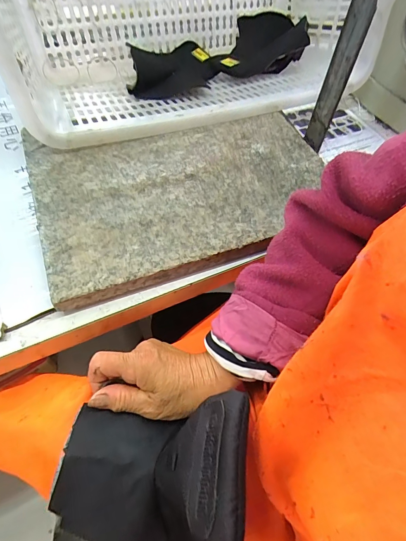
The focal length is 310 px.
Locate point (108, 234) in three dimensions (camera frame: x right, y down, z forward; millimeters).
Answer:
(-109, -42, 363)

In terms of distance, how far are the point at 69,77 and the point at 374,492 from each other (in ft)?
2.31

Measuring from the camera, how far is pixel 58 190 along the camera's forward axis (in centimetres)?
39.4

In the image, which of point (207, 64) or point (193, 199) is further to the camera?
point (207, 64)

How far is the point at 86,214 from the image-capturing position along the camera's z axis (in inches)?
14.87

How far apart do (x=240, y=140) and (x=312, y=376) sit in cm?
39.3

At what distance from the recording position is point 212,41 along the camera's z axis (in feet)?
2.09

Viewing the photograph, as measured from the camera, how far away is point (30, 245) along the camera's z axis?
37.2 centimetres

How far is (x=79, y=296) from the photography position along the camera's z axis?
32.3 centimetres

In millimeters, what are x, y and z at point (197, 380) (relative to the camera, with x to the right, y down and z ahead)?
(-5, 98, 280)

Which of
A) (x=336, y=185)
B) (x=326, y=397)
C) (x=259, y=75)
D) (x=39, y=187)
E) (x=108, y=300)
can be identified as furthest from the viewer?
(x=259, y=75)

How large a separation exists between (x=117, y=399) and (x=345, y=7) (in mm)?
717

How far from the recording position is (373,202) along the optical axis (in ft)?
0.78

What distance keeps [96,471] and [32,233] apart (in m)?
0.27

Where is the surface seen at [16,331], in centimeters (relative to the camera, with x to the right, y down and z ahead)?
(-19.1, 6.3, 32.3)

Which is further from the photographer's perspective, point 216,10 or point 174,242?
point 216,10

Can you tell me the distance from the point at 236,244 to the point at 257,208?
6.7 cm

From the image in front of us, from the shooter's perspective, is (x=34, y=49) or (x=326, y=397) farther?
(x=34, y=49)

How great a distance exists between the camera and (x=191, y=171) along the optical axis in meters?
0.43

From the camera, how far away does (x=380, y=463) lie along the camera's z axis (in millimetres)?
140

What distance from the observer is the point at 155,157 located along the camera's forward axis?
1.450 feet

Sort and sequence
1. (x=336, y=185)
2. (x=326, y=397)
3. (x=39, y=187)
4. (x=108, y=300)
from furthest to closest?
(x=39, y=187)
(x=108, y=300)
(x=336, y=185)
(x=326, y=397)

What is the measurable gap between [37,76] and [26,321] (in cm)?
42.3
